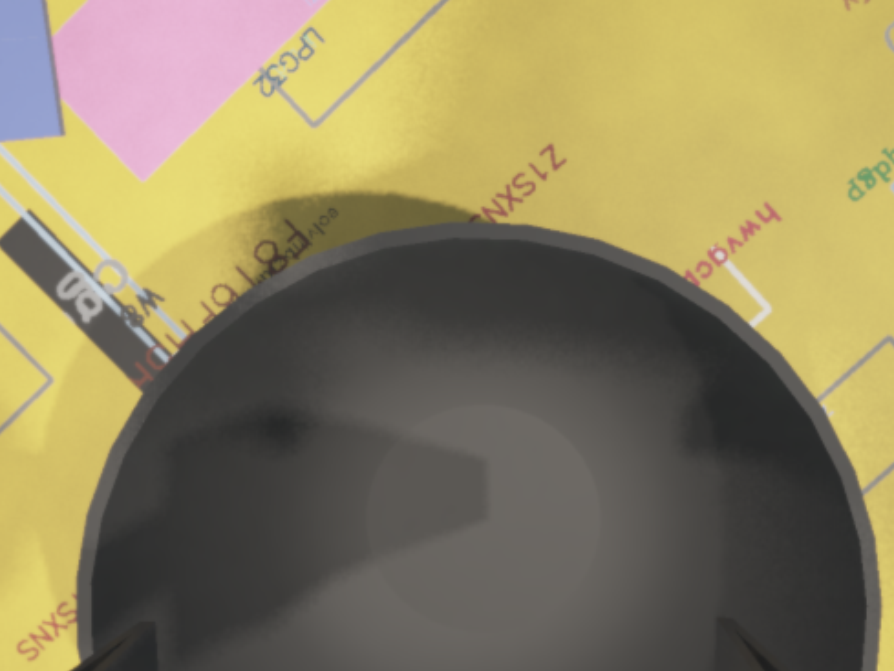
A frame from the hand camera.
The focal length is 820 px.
Which lies nearer to the arm's fingertips, the spot at x=651, y=185 or the spot at x=503, y=264?
The spot at x=503, y=264

In 3D, how far are the fingertips from the bowl at pixel x=476, y=505? Report lengths in cm.
About 8.5 centimetres

Gripper needs to face the spot at x=39, y=662. What's the shift across and up/down? Report lengths in cm.
Left: 11.6 centimetres; down: 5.1 centimetres

